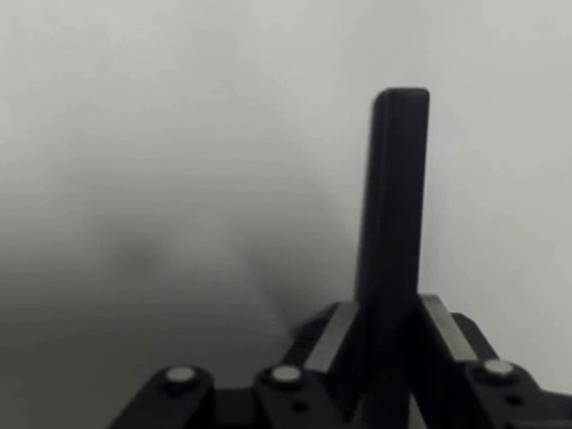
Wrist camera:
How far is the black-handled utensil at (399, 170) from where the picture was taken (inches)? 6.5 in
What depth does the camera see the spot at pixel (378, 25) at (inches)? 6.3 in
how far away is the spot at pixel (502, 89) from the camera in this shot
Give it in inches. 7.0 in
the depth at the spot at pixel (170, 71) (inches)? 5.8 in
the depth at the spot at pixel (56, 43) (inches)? 5.4 in
